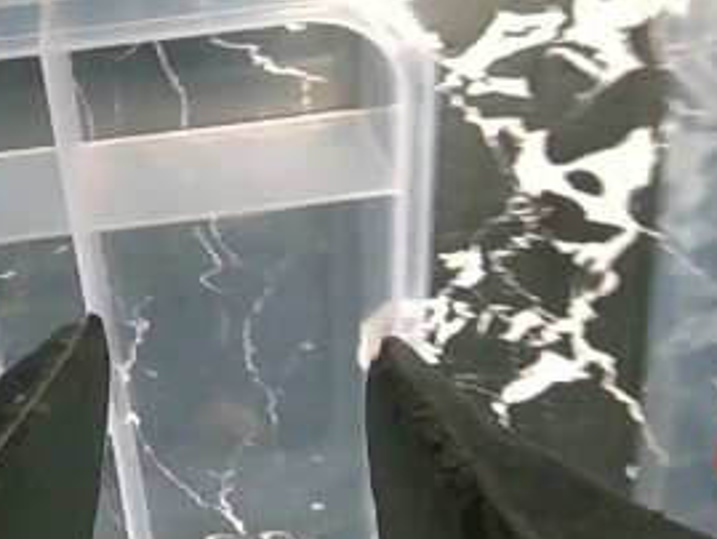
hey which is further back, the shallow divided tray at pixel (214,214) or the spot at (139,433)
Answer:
The spot at (139,433).
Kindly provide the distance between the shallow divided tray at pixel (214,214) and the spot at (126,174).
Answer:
1.8 cm.
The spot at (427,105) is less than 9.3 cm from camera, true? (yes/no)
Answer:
No.
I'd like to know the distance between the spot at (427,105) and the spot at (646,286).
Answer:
7.0 cm.
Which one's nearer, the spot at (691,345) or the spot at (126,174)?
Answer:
The spot at (126,174).
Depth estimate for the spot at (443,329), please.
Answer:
22.6 cm.
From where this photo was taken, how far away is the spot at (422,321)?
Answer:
22.2 cm.
